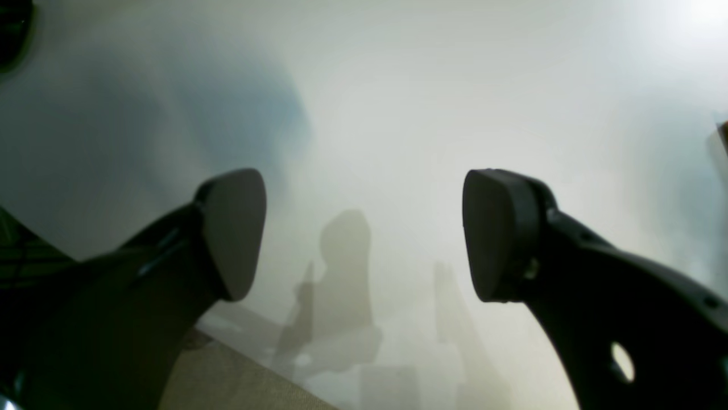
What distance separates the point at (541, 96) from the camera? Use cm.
I'd say 21.6 cm.
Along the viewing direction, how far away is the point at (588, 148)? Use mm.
Approximately 212 mm.
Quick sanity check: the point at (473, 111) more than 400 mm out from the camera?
nope
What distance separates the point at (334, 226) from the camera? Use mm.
212 mm or so.
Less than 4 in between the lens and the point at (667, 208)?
nope
